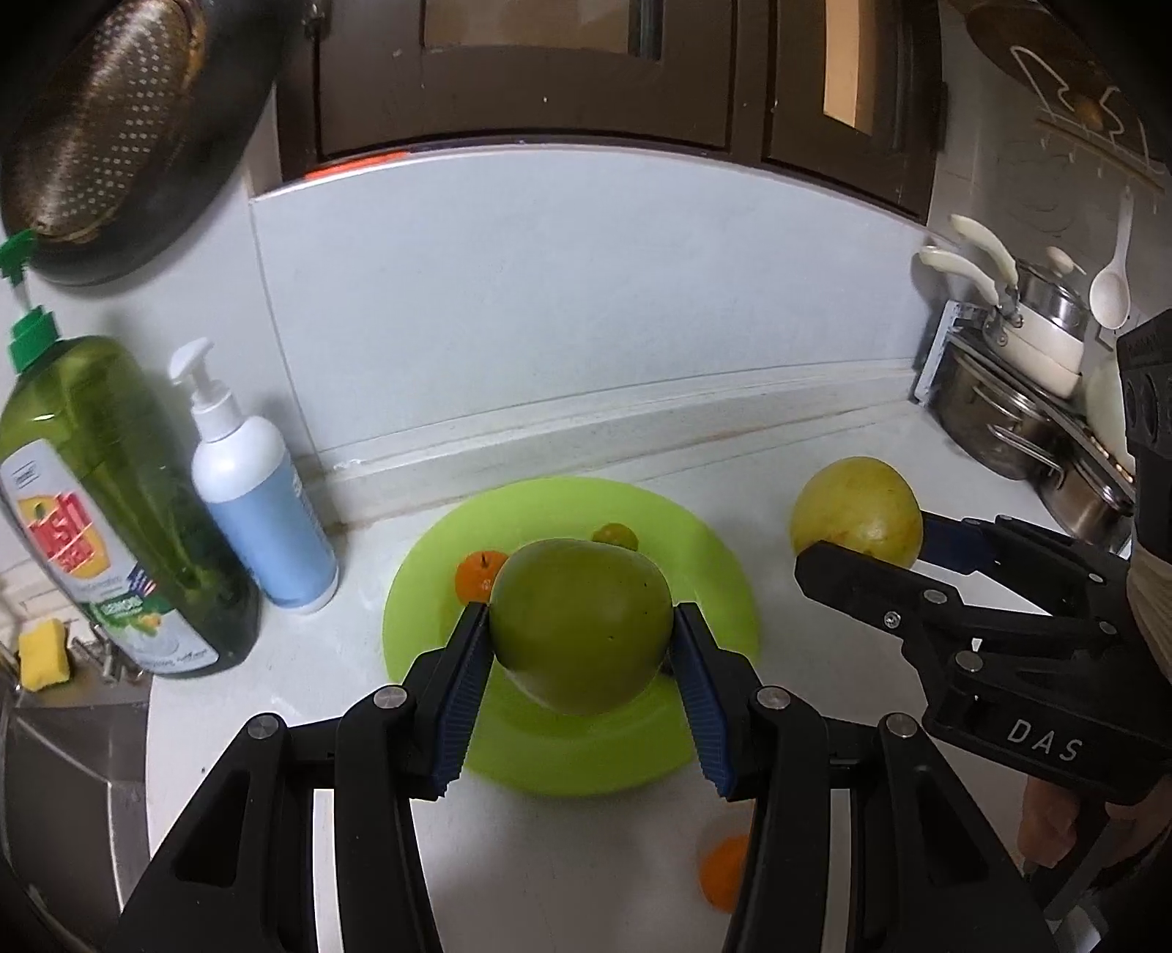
<question>Would the left-right distance between the dish soap bottle located at (246, 478) and the green apple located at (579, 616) start shrinking if the dish soap bottle located at (246, 478) rolled toward the right of the picture?</question>
<answer>yes</answer>
<question>If someone wrongly assumed the green apple and the dish soap bottle located at (246, 478) were equally far from the camera, would they underestimate or overestimate how big the green apple is compared with the dish soap bottle located at (246, 478)?</question>
<answer>overestimate</answer>
<question>If you ran a tape measure from the lens to each object, which of the green apple or the small orange located at (477, 570) would give the larger reading?</question>
<answer>the small orange</answer>
<question>Moving the center of a region of interest from the dish soap bottle located at (246, 478) over to the green apple, is the horizontal move to the right or left?</question>
<answer>right</answer>
